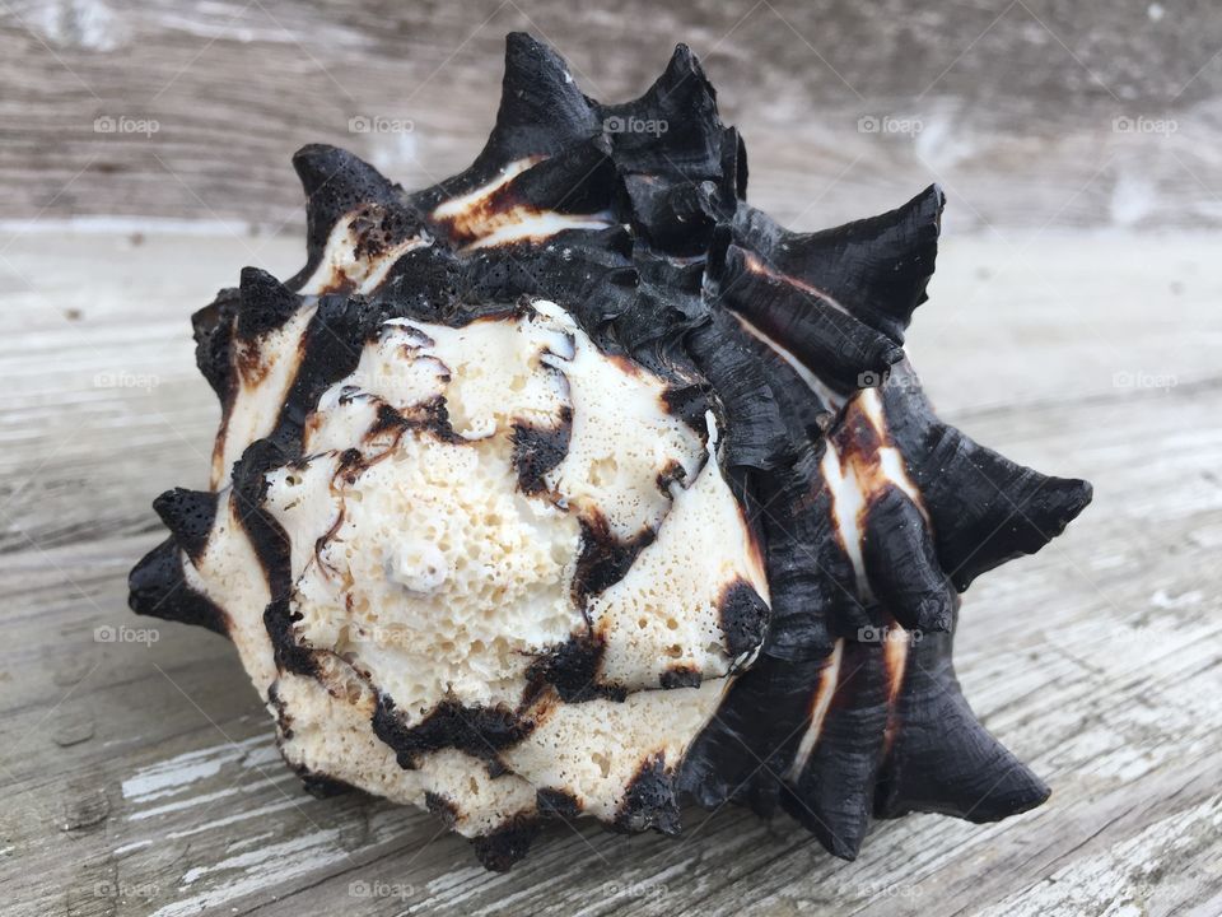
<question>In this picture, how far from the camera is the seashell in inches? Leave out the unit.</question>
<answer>5.2</answer>
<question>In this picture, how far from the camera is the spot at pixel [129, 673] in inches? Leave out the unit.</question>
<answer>6.3</answer>
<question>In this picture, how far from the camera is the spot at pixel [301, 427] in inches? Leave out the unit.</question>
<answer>5.5</answer>
